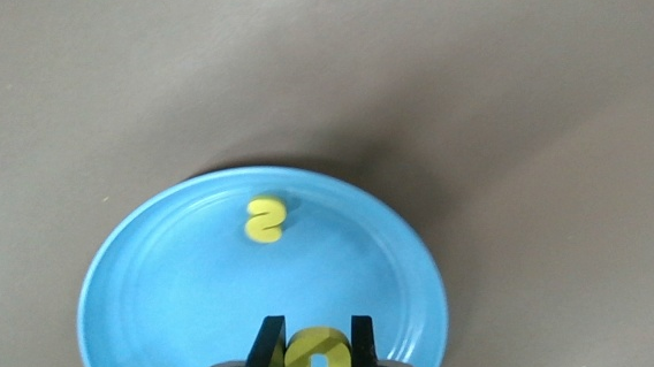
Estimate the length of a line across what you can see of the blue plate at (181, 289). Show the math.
Physical size: about 18.2 cm
Edge pixels: (84, 284), (438, 273)
Apparent size = sqrt((438 - 84)^2 + (284 - 273)^2) = 354 px
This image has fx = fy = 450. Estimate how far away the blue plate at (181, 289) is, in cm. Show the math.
Distance from the camera = focal length * physical size / apparent size = 450 * 18.2 / 354 = 23.1 cm
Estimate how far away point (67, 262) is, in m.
0.244
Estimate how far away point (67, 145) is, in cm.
22.5
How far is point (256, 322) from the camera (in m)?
0.259
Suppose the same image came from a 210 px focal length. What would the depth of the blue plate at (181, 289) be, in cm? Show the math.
Distance from the camera = focal length * physical size / apparent size = 210 * 18.2 / 354 = 10.8 cm
